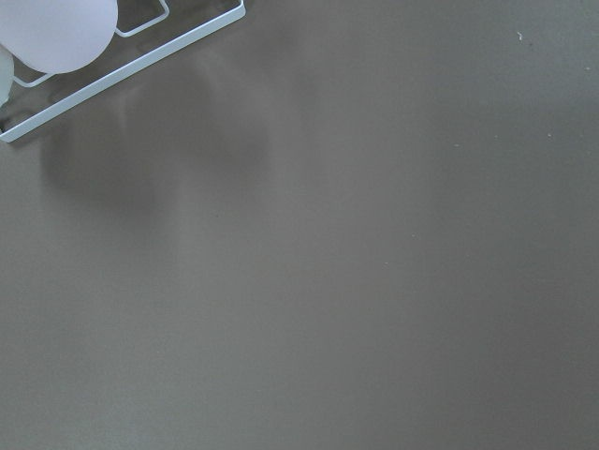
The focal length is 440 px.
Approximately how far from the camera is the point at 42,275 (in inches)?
13.82

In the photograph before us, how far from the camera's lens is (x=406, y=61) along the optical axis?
1.167 ft

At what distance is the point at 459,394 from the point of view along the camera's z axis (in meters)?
0.337

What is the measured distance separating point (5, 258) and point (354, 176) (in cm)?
29.1

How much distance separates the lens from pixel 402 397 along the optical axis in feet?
1.110

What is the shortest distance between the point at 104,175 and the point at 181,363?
164mm

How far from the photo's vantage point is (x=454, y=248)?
0.345m

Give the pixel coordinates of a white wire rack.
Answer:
[121, 63]

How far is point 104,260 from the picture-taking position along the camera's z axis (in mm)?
351

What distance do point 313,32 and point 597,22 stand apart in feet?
0.767

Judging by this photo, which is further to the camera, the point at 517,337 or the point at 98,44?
the point at 517,337

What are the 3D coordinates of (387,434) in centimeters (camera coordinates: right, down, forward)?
(6.7, 16.0, 33.7)

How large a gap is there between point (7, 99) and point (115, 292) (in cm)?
18.3

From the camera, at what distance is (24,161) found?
1.173 ft

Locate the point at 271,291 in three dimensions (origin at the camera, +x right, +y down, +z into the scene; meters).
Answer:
(-0.022, 0.050, 0.346)

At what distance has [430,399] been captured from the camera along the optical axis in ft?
1.108

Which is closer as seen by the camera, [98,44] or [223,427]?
[98,44]

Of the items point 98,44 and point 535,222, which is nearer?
point 98,44
